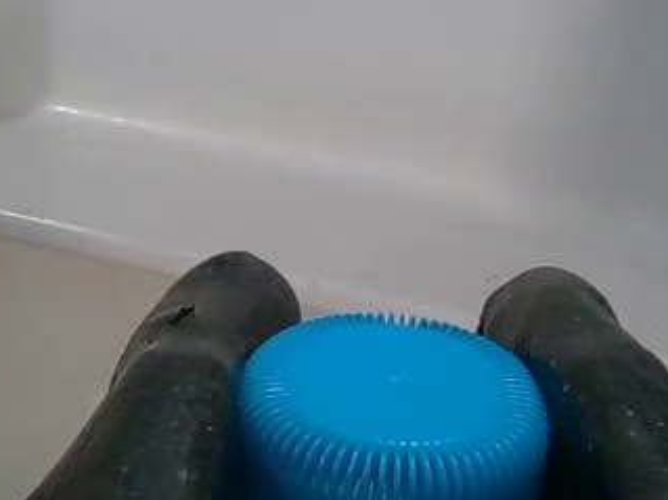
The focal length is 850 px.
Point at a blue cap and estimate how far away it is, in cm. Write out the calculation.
Pixel: (392, 432)
Opposite edges: (246, 466), (543, 466)
Size in the image = 543 − 246 = 297 px
True size ≈ 2.5 cm
Depth = focal length × true size ÷ size in the image = 850 × 2.5 ÷ 297 = 7.2 cm
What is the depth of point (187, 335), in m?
0.079
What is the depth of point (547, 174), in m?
0.237
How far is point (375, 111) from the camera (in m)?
0.241
